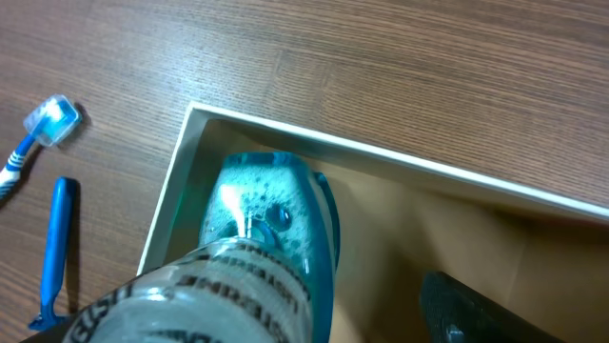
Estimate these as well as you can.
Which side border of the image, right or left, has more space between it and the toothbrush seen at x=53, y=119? right
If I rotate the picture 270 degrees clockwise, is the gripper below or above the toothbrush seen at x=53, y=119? above
